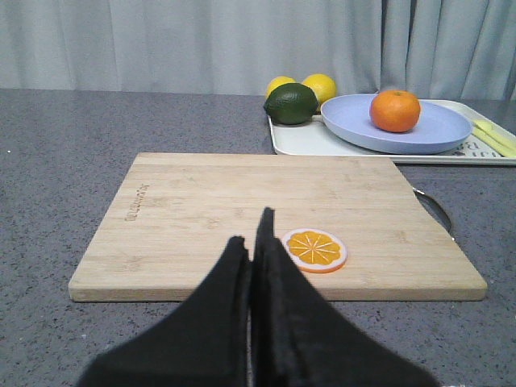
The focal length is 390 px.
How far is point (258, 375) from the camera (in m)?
0.090
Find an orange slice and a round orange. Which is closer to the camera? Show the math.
Orange slice: pixel (316, 250), depth: about 34.2 cm
Round orange: pixel (395, 109), depth: about 59.9 cm
Comparison: 34.2 < 59.9
Answer: orange slice
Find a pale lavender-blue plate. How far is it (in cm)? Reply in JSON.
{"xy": [439, 131], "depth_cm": 63.2}
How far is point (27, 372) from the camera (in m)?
0.255
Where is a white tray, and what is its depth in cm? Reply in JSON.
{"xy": [310, 139], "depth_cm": 61.7}
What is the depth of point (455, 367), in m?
0.270
